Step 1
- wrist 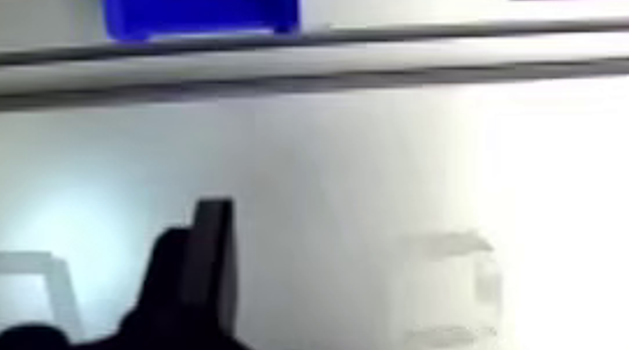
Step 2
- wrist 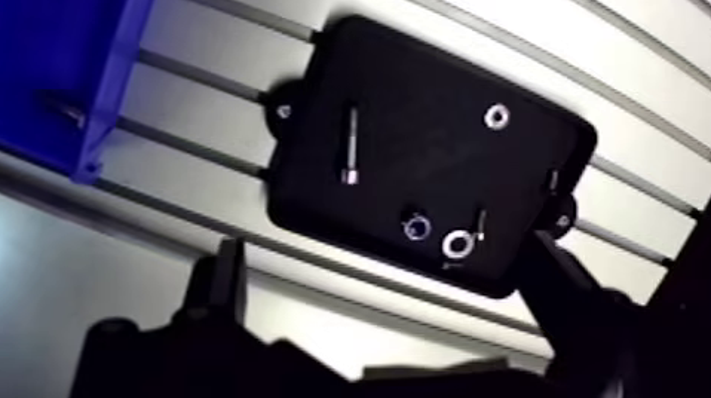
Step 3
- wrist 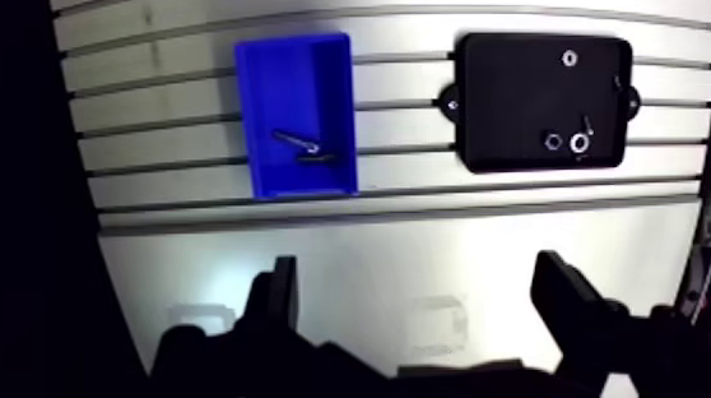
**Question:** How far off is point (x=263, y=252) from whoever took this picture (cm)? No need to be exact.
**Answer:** 56

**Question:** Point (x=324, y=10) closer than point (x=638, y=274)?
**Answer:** yes

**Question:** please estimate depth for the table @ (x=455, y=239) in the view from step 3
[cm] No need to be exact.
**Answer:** 56

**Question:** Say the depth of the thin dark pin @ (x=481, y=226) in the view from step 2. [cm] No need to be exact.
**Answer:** 41

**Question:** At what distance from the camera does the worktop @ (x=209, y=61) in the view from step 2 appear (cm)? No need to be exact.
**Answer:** 35

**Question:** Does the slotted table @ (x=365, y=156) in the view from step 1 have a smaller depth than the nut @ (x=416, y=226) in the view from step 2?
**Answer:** no

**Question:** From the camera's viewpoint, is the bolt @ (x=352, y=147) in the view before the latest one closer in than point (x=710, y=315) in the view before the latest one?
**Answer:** yes

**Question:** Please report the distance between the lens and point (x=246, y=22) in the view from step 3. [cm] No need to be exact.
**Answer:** 47

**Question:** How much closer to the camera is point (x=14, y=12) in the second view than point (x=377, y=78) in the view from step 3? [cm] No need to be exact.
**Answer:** 18

